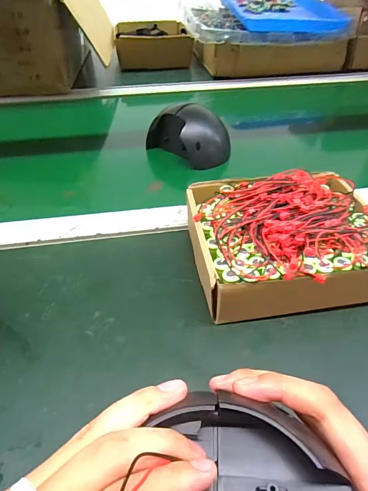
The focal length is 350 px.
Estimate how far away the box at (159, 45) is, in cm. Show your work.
Endpoints: (114, 45), (193, 43)
True size: about 20.3 cm
Apparent size = sqrt((193 - 114)^2 + (45 - 43)^2) = 79 px
Distance from the camera = focal length * true size / apparent size = 350 * 20.3 / 79 = 89.9 cm
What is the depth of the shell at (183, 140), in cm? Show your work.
Endpoints: (145, 140), (230, 139)
True size: about 12.3 cm
Apparent size = sqrt((230 - 145)^2 + (140 - 139)^2) = 85 px
Distance from the camera = focal length * true size / apparent size = 350 * 12.3 / 85 = 50.6 cm
